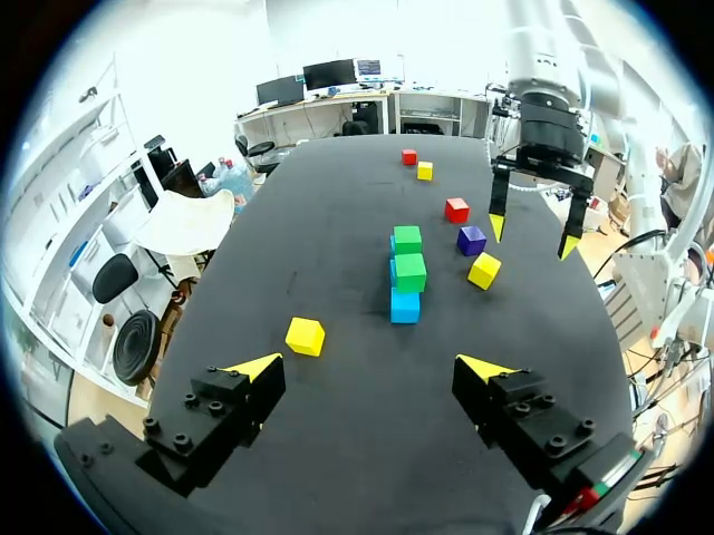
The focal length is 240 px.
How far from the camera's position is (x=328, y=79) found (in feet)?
6.91

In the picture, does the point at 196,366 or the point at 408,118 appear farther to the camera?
the point at 408,118

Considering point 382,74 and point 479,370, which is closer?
point 479,370

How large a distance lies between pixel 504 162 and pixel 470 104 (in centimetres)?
290.4

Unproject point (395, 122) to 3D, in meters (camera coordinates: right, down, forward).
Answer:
(0.326, -1.774, 2.348)

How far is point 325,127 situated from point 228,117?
1278 mm

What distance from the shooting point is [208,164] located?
5.840 ft

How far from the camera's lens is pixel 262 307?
0.958ft

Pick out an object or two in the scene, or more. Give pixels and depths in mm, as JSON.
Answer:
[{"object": "green cubes", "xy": [409, 268], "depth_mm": 240}]

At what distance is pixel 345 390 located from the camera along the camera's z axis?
0.717 feet

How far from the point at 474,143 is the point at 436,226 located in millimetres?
512

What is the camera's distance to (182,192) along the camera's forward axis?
1.22m

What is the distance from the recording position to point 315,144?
2.306 ft

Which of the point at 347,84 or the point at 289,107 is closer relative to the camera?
the point at 289,107

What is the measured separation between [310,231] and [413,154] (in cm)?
32.0

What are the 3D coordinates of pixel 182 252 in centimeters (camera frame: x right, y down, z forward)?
(-91.7, -10.0, 89.6)

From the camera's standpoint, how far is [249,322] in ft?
0.91

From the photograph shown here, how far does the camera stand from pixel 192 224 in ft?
3.38
